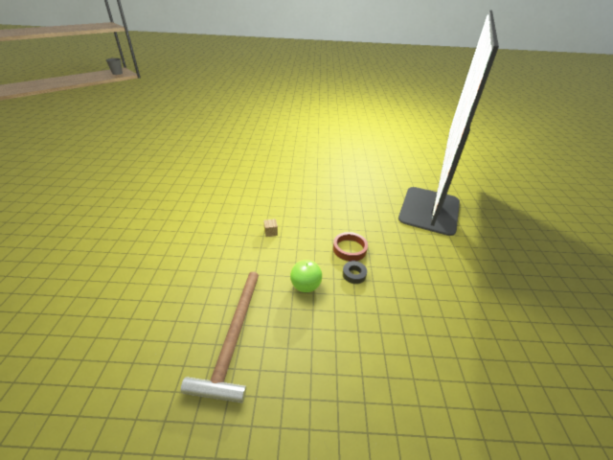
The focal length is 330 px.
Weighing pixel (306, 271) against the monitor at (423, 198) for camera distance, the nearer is pixel (306, 271).
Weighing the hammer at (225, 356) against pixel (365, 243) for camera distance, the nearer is the hammer at (225, 356).
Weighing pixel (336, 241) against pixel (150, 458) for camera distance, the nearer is pixel (150, 458).
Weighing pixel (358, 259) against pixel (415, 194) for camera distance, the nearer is pixel (358, 259).
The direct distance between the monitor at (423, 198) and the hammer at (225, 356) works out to 0.790 m.
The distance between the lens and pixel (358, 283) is 0.804 m.
